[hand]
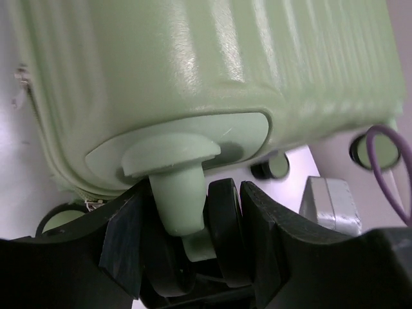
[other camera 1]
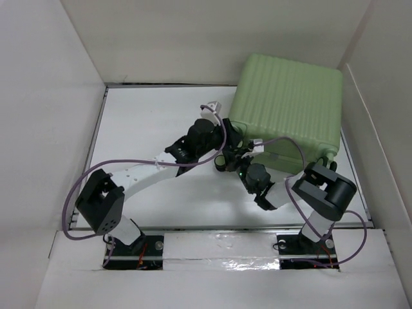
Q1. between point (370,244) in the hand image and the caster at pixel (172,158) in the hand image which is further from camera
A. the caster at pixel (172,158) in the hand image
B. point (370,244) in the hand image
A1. A. the caster at pixel (172,158) in the hand image

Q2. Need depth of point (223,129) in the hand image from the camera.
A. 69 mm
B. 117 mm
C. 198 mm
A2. B. 117 mm

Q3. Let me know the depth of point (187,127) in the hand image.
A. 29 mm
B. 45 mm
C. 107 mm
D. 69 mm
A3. C. 107 mm

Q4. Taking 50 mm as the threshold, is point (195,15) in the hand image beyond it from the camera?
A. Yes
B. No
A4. A. Yes

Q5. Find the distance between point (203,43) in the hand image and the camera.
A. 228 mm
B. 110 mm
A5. B. 110 mm

